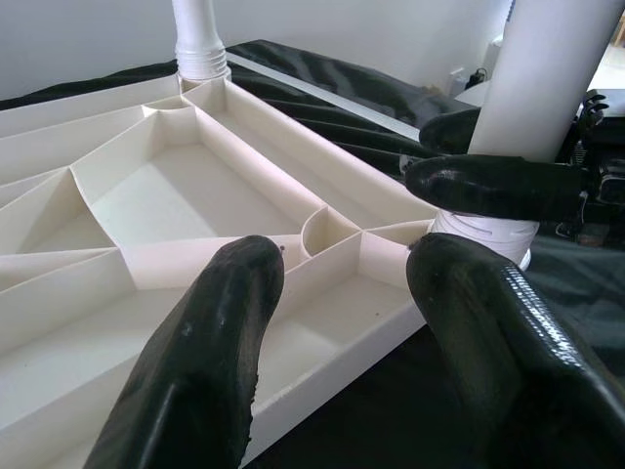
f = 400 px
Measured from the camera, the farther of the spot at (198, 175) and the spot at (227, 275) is the spot at (198, 175).
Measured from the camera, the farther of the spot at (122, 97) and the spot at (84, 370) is the spot at (122, 97).
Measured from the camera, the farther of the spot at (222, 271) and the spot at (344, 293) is the spot at (344, 293).
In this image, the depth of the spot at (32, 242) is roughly 21.7 centimeters.
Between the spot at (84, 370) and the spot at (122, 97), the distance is 23.8 centimeters.
